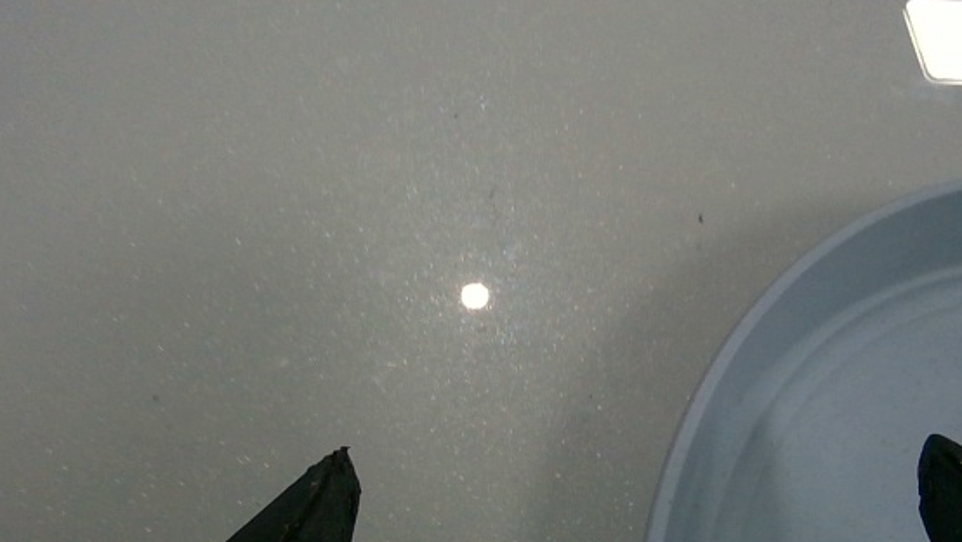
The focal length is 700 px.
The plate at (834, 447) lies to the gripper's right.
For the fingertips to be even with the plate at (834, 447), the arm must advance three centimetres.
